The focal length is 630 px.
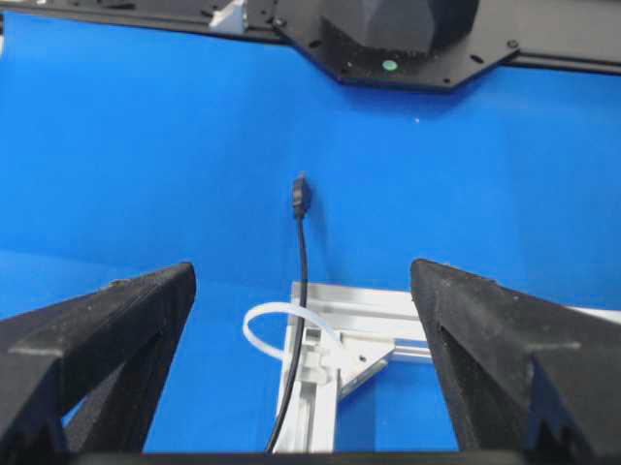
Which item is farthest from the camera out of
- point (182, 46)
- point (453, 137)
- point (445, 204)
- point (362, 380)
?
point (182, 46)

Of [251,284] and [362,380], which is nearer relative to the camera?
[362,380]

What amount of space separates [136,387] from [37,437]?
0.143 feet

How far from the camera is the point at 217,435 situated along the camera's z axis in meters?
0.325

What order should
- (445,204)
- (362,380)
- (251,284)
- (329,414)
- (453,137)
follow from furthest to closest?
1. (453,137)
2. (445,204)
3. (251,284)
4. (362,380)
5. (329,414)

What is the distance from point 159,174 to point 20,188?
0.092 metres

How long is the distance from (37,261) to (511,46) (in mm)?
394

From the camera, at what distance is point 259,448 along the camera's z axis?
32.2 cm

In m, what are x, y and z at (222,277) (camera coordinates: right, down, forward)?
(-0.051, 0.022, 0.384)

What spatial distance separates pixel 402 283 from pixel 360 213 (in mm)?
59

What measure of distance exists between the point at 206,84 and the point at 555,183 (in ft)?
0.881

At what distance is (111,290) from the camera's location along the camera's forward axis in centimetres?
12.4

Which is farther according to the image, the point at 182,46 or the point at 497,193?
the point at 182,46

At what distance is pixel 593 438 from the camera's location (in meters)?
0.076

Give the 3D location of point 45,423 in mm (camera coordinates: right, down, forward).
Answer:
(-35, 24, 83)

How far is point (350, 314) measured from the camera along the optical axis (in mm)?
337

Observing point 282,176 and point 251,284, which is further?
point 282,176

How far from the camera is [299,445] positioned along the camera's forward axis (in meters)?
0.296

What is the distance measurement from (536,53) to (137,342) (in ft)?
1.624

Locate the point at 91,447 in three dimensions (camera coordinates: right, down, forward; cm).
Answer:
(-3.9, 3.8, 11.5)

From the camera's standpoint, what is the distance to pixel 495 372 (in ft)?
0.334

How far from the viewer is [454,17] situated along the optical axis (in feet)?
1.633

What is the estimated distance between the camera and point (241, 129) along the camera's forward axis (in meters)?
0.461
